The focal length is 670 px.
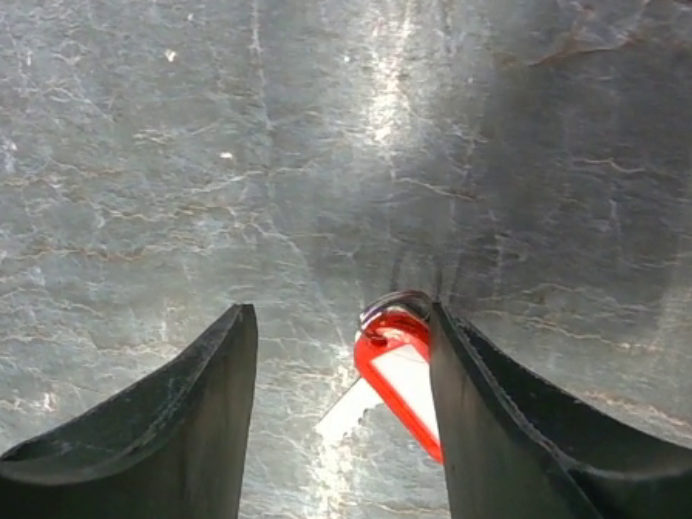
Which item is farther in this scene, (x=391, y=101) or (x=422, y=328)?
(x=422, y=328)

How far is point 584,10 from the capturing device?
4.56 inches

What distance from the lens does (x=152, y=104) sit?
161mm

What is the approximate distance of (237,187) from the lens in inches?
6.39

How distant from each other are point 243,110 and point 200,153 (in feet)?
0.058

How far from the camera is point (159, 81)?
0.515 feet

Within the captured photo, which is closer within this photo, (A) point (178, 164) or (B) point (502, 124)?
(B) point (502, 124)

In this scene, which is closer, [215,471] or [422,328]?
[215,471]

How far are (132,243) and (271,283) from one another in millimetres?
43

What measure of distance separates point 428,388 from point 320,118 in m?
0.068

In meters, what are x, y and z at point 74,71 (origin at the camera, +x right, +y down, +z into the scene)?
(-0.068, -0.047, 0.165)

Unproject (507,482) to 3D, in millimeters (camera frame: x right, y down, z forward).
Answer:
(20, 27, 81)

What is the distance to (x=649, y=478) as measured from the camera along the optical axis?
0.043 meters

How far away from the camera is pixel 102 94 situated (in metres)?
0.165

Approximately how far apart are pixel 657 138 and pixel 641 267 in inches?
1.05

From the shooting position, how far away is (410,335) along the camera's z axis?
0.155m

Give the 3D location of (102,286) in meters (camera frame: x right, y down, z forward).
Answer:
(-0.072, 0.008, 0.197)

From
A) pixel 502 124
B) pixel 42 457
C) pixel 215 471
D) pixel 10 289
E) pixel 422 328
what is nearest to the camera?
pixel 42 457

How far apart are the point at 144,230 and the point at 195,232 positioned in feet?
0.055

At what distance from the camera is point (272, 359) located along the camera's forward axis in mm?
183

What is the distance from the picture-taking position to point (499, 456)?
86 millimetres

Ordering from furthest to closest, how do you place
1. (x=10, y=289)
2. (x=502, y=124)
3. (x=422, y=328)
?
(x=10, y=289) → (x=422, y=328) → (x=502, y=124)

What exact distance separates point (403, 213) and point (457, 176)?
0.016m
